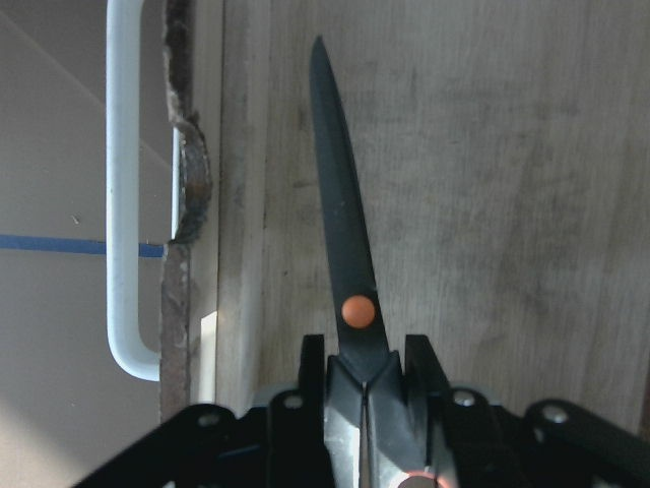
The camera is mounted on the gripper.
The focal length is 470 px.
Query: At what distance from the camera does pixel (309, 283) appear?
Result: It's 21.4 cm away.
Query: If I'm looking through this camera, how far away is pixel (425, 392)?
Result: 11.3 cm.
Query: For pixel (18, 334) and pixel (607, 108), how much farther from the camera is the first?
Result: Looks like 13.6 cm.
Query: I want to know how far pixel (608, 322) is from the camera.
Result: 20.8 cm or so.
